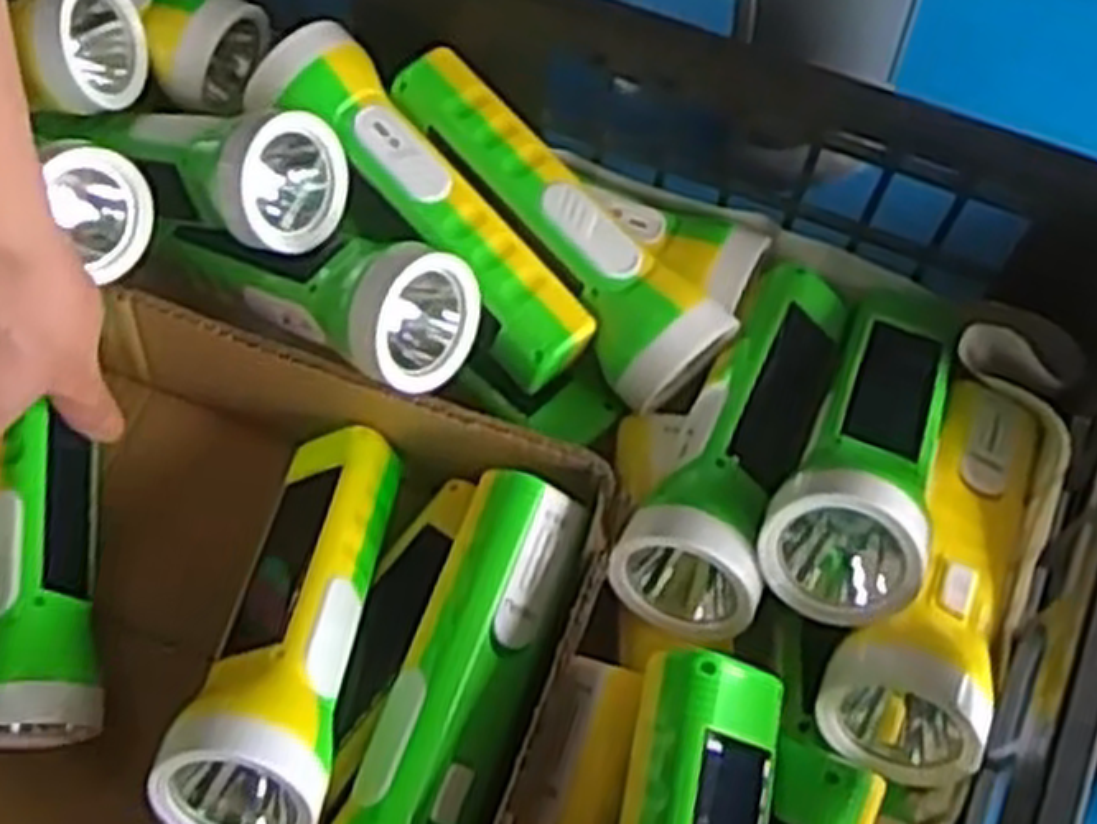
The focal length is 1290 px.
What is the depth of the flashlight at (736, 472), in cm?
48.8
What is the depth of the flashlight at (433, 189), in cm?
51.5
